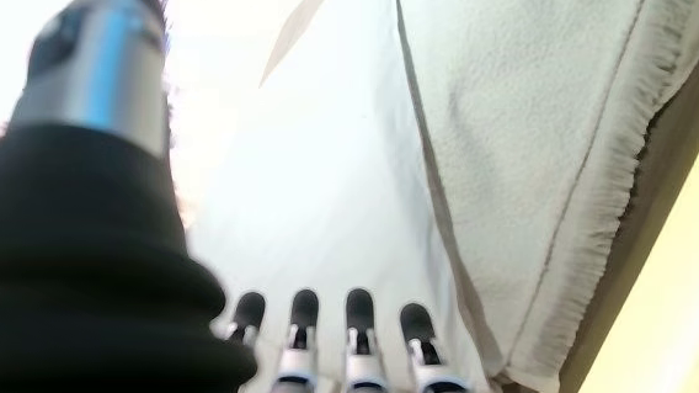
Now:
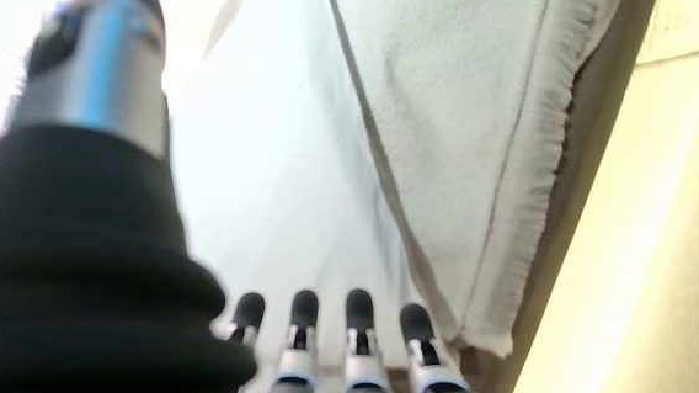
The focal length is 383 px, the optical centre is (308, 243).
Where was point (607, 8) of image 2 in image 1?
[690, 54]
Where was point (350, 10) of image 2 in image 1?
[419, 42]
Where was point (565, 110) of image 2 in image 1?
[636, 156]
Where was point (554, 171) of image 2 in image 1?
[619, 217]
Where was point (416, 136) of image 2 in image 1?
[475, 170]
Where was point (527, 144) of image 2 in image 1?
[592, 188]
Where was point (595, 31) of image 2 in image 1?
[675, 77]
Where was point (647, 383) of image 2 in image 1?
out of view
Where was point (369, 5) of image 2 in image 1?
[439, 39]
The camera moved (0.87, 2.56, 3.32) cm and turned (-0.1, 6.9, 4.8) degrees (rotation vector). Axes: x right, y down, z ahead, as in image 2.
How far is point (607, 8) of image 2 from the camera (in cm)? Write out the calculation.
Same point in image 1: (690, 54)
Lens distortion: too large to triangulate
Depth ≈ 46.4 cm
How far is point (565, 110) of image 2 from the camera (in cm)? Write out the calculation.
Same point in image 1: (636, 156)
Lens distortion: too large to triangulate
Depth ≈ 46.5 cm
